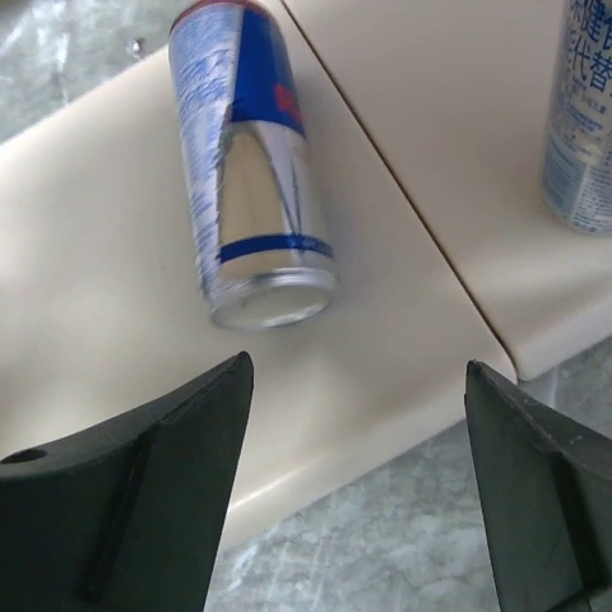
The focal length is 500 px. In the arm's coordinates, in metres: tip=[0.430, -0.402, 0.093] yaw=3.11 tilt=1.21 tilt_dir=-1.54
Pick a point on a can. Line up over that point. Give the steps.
Can: at (267, 267)
Spot straight below the gripper: (382, 394)
Gap right in the image ~ -0.031 m
Gap up in the image ~ 0.034 m
Image right, in the arm's axes = (cos(yaw), sin(yaw)) = (cos(3.11), sin(3.11)) = (-1.000, 0.032)
Image up, in the arm's axes = (-sin(yaw), cos(yaw)) = (-0.032, -1.000)
Move = gap right * image right + gap up * image up = -0.031 * (-1.000, 0.032) + 0.034 * (-0.032, -1.000) = (0.030, -0.035) m
Goal = tip + move = (0.430, -0.402) + (0.030, -0.035) = (0.460, -0.437) m
Length of the move = sqrt(0.030**2 + (-0.035)**2) = 0.046 m
Lined up already (within 0.02 m)? 0.046 >= 0.02, so no
